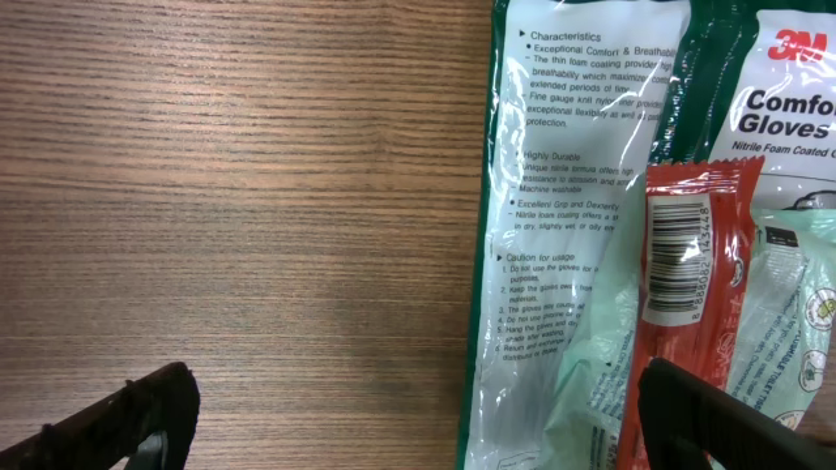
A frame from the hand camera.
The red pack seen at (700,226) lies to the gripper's right.
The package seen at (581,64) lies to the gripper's right.
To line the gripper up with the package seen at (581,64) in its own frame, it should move 4.8cm to the right and 6.3cm up.
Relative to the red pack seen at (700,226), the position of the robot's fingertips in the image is lower.
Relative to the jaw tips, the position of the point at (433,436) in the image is lower.
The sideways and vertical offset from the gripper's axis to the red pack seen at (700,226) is 6.7cm to the right and 3.1cm up.
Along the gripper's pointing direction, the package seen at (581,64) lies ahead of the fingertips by 6.3cm.
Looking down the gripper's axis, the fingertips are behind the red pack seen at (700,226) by 1.9cm.
